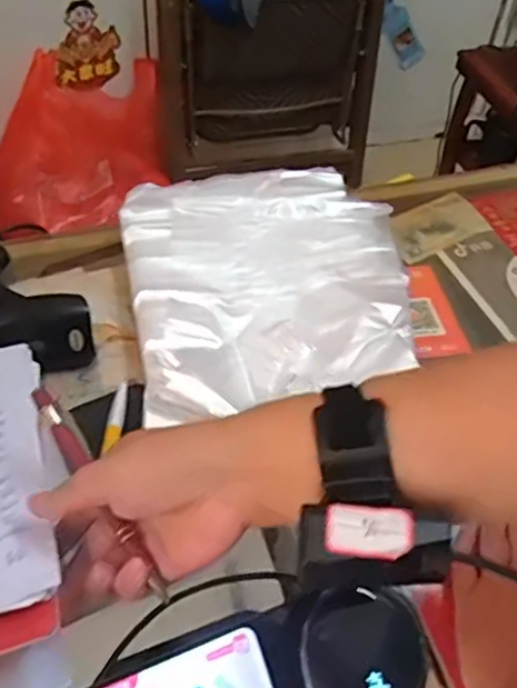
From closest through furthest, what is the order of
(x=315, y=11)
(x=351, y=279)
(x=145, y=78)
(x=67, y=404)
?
(x=67, y=404) < (x=351, y=279) < (x=315, y=11) < (x=145, y=78)

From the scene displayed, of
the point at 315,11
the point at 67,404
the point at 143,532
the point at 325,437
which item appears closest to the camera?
the point at 325,437

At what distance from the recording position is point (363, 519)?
0.31 meters

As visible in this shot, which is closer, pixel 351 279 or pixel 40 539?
pixel 40 539

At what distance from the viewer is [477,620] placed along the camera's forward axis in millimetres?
450

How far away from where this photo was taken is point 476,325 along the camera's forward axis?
0.64m

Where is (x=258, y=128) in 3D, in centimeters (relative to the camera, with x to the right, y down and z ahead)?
(0.1, -67.4, 201.7)

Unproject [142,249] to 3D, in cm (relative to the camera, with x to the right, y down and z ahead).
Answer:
(-10.9, -9.0, 62.4)

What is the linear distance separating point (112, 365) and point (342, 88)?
1.62 meters

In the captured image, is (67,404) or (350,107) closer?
(67,404)

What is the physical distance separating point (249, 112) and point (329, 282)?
5.004ft

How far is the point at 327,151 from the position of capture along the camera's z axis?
213.0 cm

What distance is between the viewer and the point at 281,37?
5.589 feet

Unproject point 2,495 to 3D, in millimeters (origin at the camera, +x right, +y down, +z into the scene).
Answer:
(-156, 91, 417)

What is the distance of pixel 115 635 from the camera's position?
0.43 m

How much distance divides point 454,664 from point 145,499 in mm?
241

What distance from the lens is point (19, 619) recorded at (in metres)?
0.38

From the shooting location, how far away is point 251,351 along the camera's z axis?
55.5cm

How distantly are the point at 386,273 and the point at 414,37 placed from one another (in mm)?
1796

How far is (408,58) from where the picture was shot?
7.049ft

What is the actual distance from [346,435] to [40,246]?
0.45 m

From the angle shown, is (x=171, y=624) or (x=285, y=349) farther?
(x=285, y=349)

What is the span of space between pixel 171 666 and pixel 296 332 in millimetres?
291
